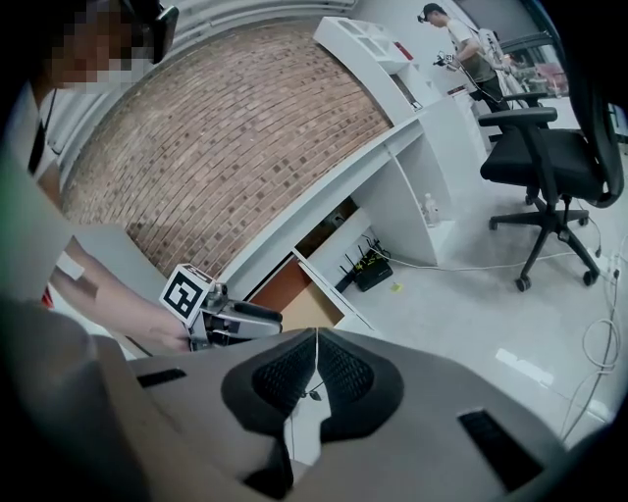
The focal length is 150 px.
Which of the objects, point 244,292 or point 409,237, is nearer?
point 244,292

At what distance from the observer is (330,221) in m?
1.03

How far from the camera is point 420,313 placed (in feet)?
2.00

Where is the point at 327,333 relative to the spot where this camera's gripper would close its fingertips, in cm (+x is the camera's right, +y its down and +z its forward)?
(1.4, 0.2, -1.5)

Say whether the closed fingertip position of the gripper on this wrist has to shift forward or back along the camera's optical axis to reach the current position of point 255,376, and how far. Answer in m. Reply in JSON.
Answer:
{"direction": "back", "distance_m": 0.057}

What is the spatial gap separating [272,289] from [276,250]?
0.14 meters

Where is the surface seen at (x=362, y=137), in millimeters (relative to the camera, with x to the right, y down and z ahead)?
(381, -935, 1012)

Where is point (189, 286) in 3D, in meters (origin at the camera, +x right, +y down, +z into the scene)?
(-0.181, 0.051, 0.171)

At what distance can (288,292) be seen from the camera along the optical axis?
499mm

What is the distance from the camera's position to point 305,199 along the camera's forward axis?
0.36 m

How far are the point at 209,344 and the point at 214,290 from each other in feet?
0.30

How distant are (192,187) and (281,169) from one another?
1.859 ft

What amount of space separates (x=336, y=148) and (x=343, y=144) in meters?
0.08

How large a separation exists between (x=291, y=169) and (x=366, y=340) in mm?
1023

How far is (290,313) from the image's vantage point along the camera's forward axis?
1.610 feet

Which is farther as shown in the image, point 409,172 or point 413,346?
point 409,172

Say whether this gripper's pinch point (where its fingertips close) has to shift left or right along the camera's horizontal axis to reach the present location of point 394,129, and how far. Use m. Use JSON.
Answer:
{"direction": "right", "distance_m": 0.286}

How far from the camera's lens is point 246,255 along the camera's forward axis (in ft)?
1.10

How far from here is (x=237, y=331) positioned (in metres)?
0.20

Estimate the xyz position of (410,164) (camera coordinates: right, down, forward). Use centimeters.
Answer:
(55.6, -51.3, 70.9)

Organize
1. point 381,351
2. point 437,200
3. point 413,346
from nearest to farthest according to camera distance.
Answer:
point 381,351 → point 413,346 → point 437,200

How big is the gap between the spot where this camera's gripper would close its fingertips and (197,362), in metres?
0.08

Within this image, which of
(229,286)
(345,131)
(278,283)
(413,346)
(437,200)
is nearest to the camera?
(229,286)

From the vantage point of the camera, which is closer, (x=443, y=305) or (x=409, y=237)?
(x=443, y=305)

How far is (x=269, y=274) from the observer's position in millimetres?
442

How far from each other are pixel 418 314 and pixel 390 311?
158 mm

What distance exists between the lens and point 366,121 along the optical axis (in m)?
0.99
